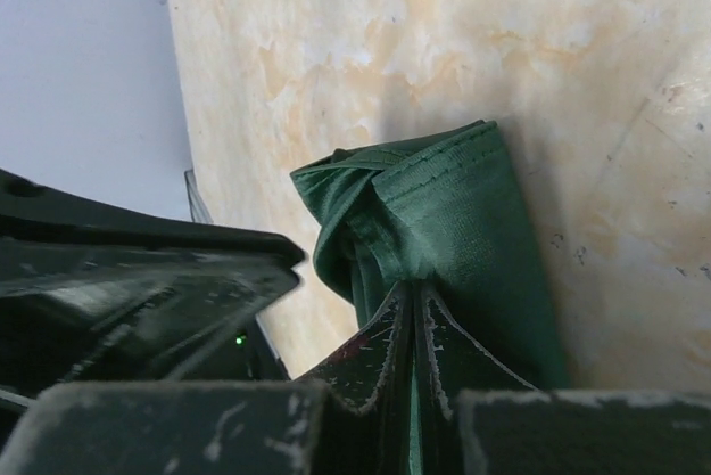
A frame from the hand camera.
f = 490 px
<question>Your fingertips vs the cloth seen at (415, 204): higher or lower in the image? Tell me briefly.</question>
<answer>The fingertips are lower in the image.</answer>
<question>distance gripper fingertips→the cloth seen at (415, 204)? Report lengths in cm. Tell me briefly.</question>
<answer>Around 3.5 cm to the cloth.</answer>
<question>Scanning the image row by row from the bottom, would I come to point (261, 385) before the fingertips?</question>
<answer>Yes.</answer>
